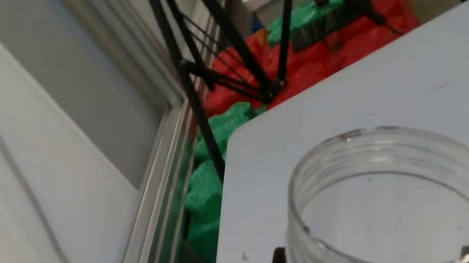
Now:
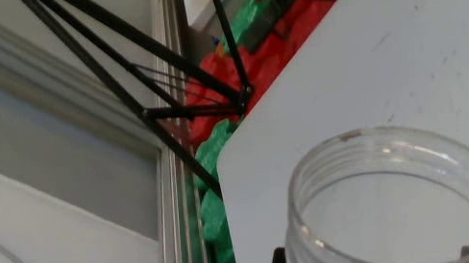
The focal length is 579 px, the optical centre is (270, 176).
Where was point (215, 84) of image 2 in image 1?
[253, 65]
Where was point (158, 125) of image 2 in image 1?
[189, 79]
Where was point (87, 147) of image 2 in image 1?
[105, 74]
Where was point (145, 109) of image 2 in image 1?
[183, 59]
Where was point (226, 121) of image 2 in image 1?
[247, 104]
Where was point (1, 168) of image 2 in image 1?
[20, 58]
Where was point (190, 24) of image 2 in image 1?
[245, 0]
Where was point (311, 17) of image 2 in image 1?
[369, 41]
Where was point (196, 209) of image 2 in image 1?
[186, 175]
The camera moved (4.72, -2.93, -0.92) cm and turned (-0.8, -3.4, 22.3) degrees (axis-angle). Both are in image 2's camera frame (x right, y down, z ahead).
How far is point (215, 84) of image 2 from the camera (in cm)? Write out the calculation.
In image 1: (253, 65)
Lens distortion: small
Corrected for the turn = (253, 65) rotated by (0.8, 3.4, -22.3) degrees = (244, 65)
Disparity in x = 244 - 215 = 29 px
Pixels from centre = 244 - 270 = -26 px
Depth = (focal length * move right - pixels from centre * move ahead) / disparity = (579 * 4.72 - (-26) * (-0.92)) / 29 = (2732.88 - 23.92) / 29 = 2708.96 / 29 = 93.4 cm
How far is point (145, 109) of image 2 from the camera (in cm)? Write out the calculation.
In image 1: (183, 59)
Lens distortion: small
Corrected for the turn = (183, 59) rotated by (0.8, 3.4, -22.3) degrees = (178, 87)
Disparity in x = 178 - 145 = 33 px
Pixels from centre = 178 - 270 = -92 px
Depth = (focal length * move right - pixels from centre * move ahead) / disparity = (579 * 4.72 - (-92) * (-0.92)) / 33 = (2732.88 - 84.64) / 33 = 2648.24 / 33 = 80.2 cm
